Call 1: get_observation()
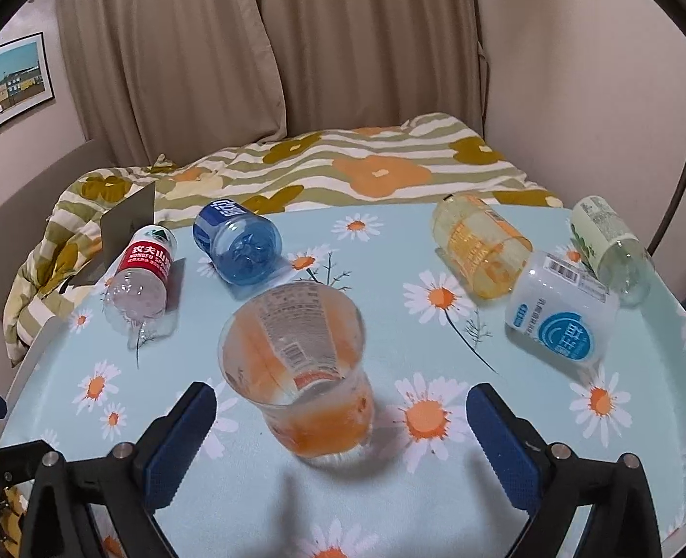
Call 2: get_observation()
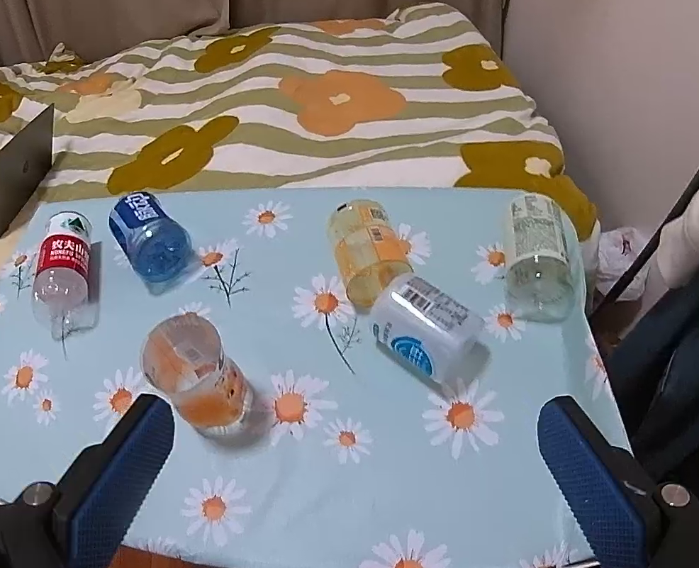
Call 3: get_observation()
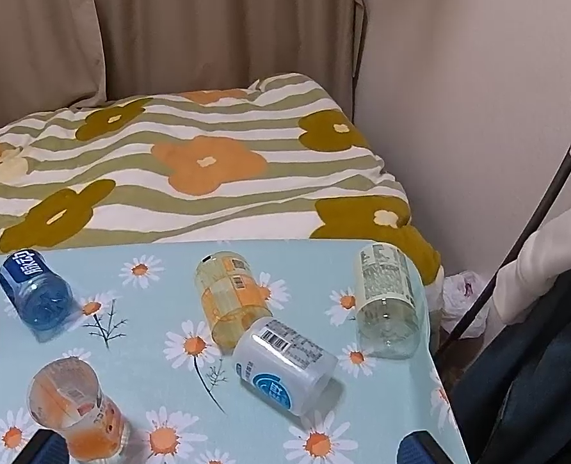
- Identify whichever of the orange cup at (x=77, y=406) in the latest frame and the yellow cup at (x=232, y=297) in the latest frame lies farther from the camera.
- the yellow cup
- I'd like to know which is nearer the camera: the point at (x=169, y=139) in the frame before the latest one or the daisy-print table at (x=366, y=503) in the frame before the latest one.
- the daisy-print table at (x=366, y=503) in the frame before the latest one
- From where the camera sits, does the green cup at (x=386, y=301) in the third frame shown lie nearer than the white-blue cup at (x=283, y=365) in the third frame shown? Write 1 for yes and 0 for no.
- 0
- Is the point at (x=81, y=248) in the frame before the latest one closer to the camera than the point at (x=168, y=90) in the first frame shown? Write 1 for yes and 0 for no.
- 1
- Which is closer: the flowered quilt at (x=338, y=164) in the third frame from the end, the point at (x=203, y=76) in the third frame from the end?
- the flowered quilt at (x=338, y=164) in the third frame from the end
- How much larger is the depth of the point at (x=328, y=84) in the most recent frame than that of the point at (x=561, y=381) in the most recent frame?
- 53.1 inches
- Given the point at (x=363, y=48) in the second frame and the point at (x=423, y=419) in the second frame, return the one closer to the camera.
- the point at (x=423, y=419) in the second frame
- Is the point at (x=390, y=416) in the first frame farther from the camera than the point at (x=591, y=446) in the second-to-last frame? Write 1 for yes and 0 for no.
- 1
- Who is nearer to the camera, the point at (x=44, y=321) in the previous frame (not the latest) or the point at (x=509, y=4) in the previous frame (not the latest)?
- the point at (x=44, y=321) in the previous frame (not the latest)
